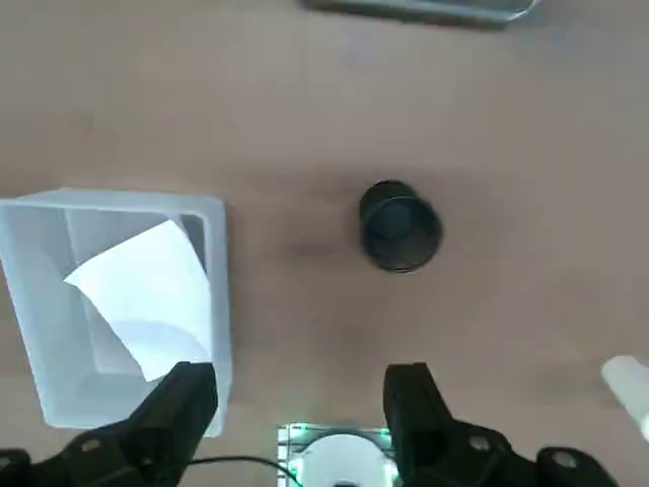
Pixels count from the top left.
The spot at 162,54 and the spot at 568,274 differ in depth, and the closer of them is the spot at 162,54.
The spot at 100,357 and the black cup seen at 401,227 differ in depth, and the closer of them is the black cup seen at 401,227.
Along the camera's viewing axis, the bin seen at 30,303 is 0.489 m out.
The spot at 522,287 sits 0.553 m from the camera.
